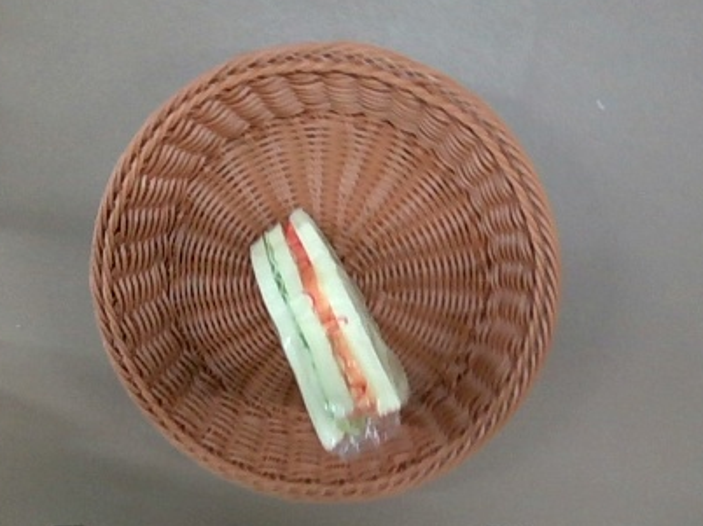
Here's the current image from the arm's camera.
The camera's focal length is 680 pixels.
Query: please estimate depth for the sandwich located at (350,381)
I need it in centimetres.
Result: Approximately 38 cm
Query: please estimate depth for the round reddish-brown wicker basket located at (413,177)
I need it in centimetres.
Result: Approximately 44 cm
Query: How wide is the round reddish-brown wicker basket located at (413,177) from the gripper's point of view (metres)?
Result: Approximately 0.29 m
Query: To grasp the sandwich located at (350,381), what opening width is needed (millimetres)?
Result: Approximately 54 mm
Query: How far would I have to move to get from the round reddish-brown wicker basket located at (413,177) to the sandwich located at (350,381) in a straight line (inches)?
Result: Approximately 6 in
